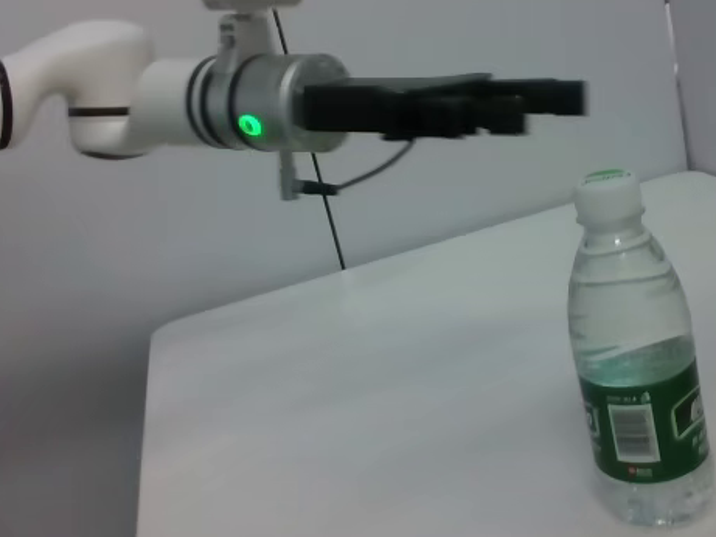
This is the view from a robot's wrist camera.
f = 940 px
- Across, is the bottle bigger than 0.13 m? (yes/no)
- No
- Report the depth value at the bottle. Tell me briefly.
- 0.443 m, roughly.
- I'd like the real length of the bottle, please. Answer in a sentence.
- My estimate is 0.178 m.
